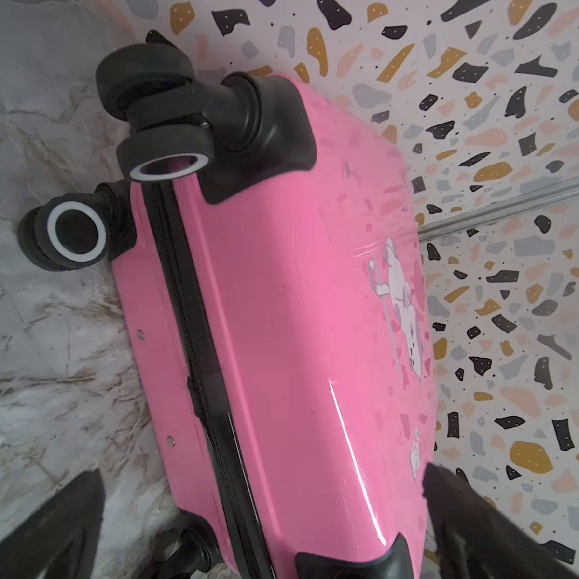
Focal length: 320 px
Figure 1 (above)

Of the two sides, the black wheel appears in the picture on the left.
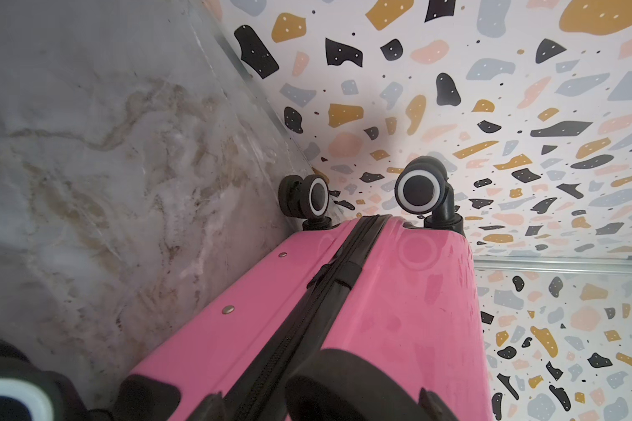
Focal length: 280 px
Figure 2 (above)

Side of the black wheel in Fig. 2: right.
